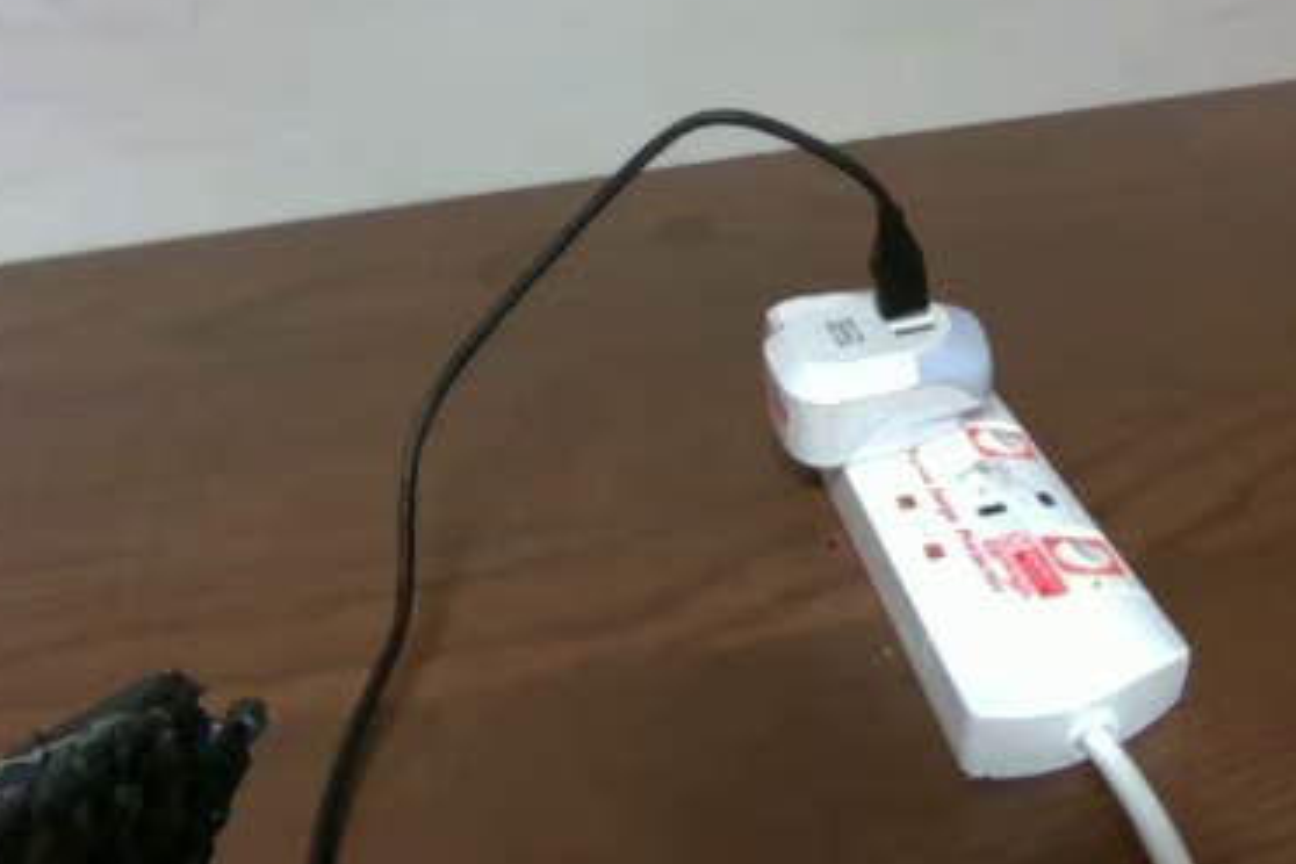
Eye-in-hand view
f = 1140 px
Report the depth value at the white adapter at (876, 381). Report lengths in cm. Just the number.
34.1

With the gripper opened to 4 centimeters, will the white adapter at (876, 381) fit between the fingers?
Nope

